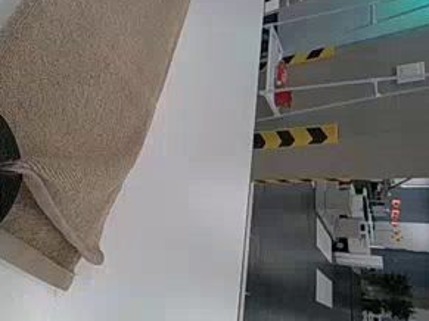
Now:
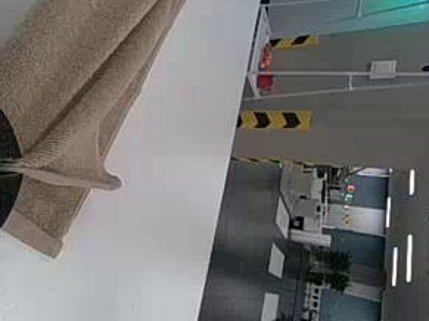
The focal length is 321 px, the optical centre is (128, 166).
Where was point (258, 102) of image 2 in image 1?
[279, 120]
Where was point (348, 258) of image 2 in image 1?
[407, 280]
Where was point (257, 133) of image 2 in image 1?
[281, 152]
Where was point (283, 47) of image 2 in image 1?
[298, 63]
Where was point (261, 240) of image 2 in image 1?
[303, 267]
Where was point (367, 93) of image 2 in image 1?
[397, 98]
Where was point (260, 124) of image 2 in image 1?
[284, 143]
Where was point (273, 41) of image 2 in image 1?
[286, 59]
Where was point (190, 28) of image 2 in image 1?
[186, 40]
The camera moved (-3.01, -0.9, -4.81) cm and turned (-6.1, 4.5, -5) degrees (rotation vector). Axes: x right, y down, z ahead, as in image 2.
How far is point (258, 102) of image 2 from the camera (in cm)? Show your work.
Match in image 1: (279, 120)
Lens distortion: small
Corrected for the turn = (279, 120) rotated by (6.1, -4.5, 5) degrees = (257, 99)
Parallax in y = 99 − 102 = -3 px, too small to triangulate
Depth ≈ 229.2 cm
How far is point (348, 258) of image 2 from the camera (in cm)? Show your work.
Match in image 1: (407, 280)
Lens distortion: small
Corrected for the turn = (407, 280) rotated by (6.1, -4.5, 5) degrees = (349, 258)
Parallax in x = 349 − 348 = 1 px, too small to triangulate
Depth ≈ 1175.0 cm
